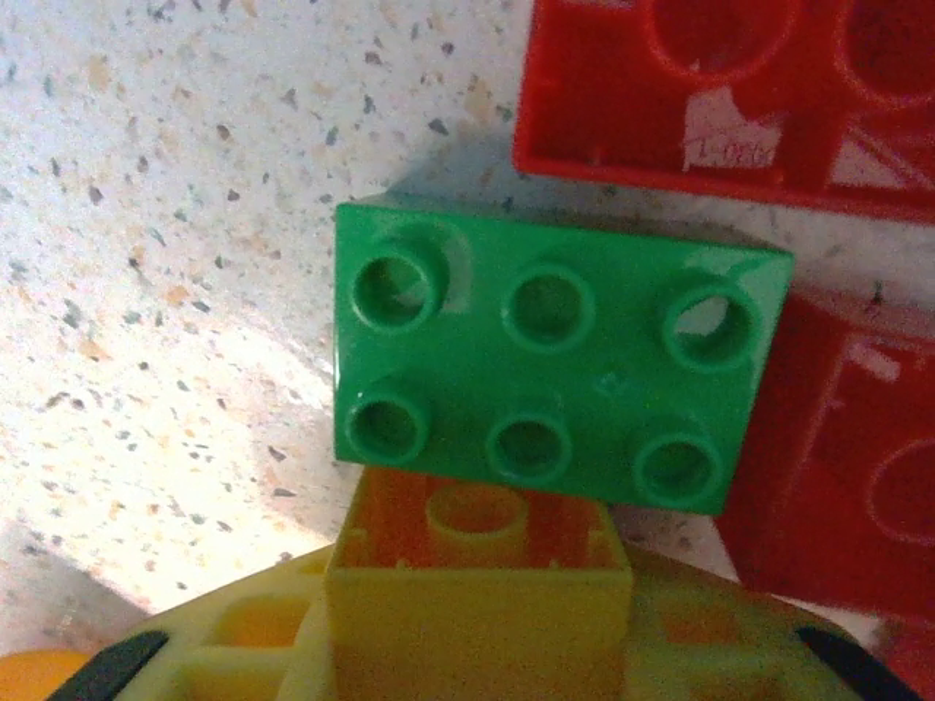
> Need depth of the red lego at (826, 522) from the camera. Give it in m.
0.062
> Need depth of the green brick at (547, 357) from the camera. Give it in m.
0.063
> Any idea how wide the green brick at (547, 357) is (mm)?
29
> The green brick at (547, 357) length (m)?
0.047
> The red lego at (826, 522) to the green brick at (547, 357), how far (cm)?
3.6
